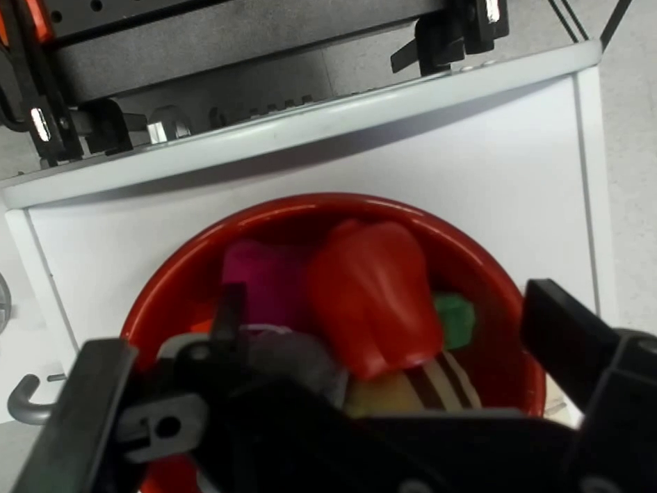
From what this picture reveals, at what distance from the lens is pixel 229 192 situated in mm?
219

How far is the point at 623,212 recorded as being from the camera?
3.401 ft

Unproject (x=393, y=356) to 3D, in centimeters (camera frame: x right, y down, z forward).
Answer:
(2.0, 3.4, 16.0)

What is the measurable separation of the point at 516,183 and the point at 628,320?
104.0 centimetres

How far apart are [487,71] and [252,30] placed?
0.196 meters

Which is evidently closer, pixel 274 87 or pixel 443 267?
pixel 443 267

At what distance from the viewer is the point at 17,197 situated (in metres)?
0.199

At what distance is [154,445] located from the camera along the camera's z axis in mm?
111

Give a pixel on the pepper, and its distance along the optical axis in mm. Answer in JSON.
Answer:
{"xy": [372, 296], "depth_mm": 158}

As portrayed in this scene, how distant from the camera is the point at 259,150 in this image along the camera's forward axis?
0.552 ft

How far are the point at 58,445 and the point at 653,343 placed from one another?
12.8 centimetres

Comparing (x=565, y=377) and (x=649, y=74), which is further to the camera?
(x=649, y=74)

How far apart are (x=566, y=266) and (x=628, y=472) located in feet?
0.545

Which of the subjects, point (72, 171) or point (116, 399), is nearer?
point (116, 399)

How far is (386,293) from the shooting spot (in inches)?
6.22

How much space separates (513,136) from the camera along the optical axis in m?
0.217

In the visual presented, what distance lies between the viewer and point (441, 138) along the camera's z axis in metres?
0.218

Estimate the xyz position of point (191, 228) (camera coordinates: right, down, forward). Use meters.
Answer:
(-0.060, -0.008, 0.221)
